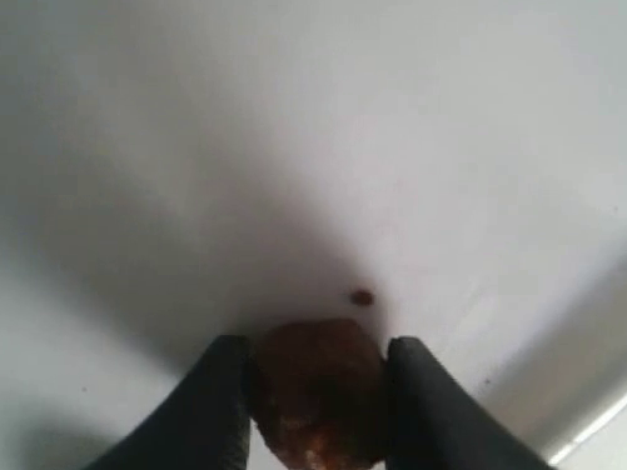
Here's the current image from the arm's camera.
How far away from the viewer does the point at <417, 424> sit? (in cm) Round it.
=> ~9cm.
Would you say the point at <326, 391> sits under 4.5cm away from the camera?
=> No.
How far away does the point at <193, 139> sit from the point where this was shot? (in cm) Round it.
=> ~11cm.
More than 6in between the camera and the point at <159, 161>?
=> No.
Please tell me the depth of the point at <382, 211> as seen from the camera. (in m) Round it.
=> ~0.12m.
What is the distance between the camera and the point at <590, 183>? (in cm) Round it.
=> ~12cm.
